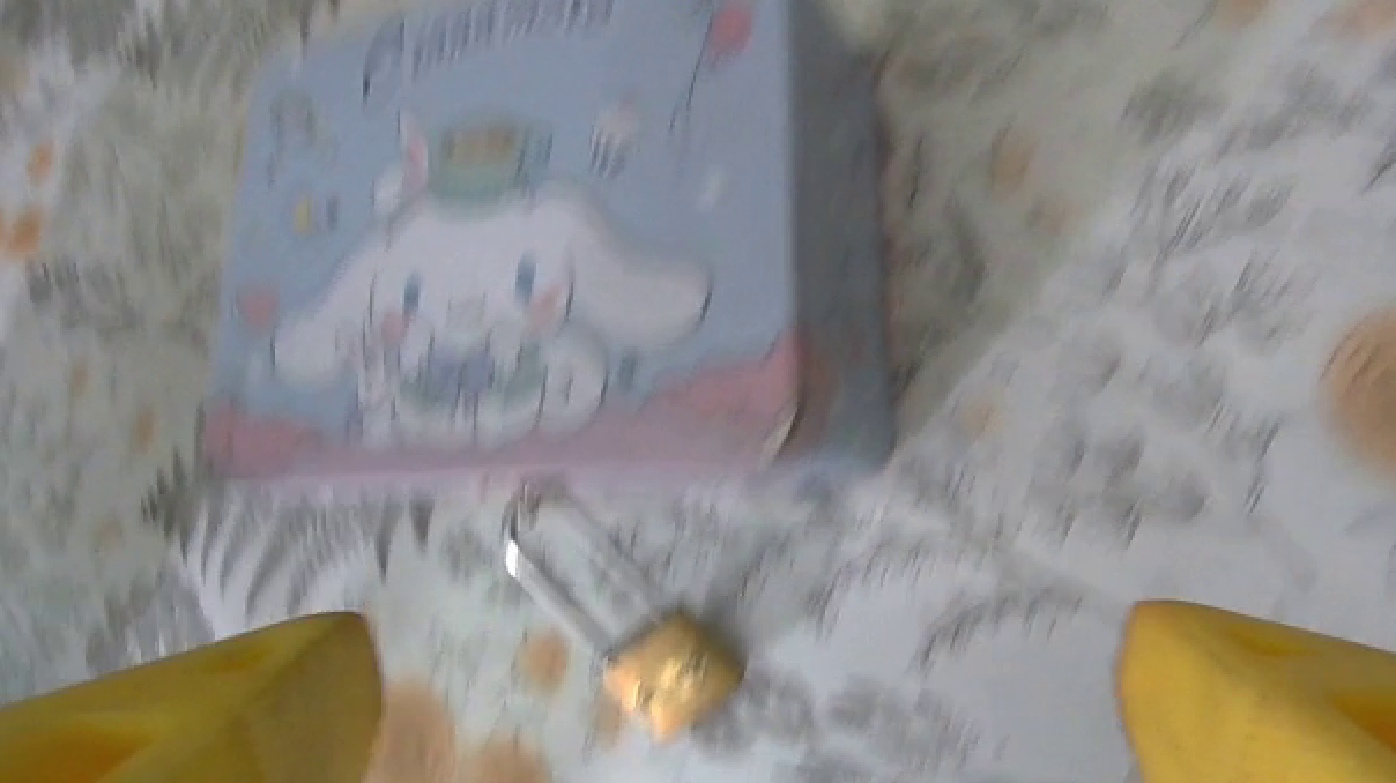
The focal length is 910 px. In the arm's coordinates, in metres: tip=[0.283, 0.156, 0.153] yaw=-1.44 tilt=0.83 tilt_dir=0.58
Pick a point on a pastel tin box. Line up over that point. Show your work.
Pastel tin box: at (560, 229)
Going straight down, the gripper lands at: (1003, 604)
Offset right in the picture ≈ -0.076 m
Offset up in the picture ≈ 0.085 m
Picture right, in the arm's axes = (cos(yaw), sin(yaw)) = (cos(-1.44), sin(-1.44)) = (0.130, -0.991)
Picture up, in the arm's axes = (-sin(yaw), cos(yaw)) = (0.991, 0.130)
Move = offset right × picture right + offset up × picture up = -0.076 × (0.130, -0.991) + 0.085 × (0.991, 0.130) = (0.074, 0.086) m
Target = tip + move = (0.283, 0.156) + (0.074, 0.086) = (0.357, 0.242) m
Length of the move = √(0.074² + 0.086²) = 0.113 m
Lined up already (within 0.02 m)? 0.113 ≥ 0.02, so no
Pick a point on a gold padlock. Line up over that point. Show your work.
Gold padlock: at (669, 668)
Going straight down, the gripper lands at: (1003, 604)
Offset right in the picture ≈ -0.082 m
Offset up in the picture ≈ -0.014 m
Picture right, in the arm's axes = (cos(yaw), sin(yaw)) = (cos(-1.44), sin(-1.44)) = (0.130, -0.991)
Picture up, in the arm's axes = (-sin(yaw), cos(yaw)) = (0.991, 0.130)
Move = offset right × picture right + offset up × picture up = -0.082 × (0.130, -0.991) + (-0.014) × (0.991, 0.130) = (-0.025, 0.079) m
Target = tip + move = (0.283, 0.156) + (-0.025, 0.079) = (0.258, 0.235) m
Length of the move = √((-0.025)² + 0.079²) = 0.083 m
Lined up already (within 0.02 m)? 0.083 ≥ 0.02, so no
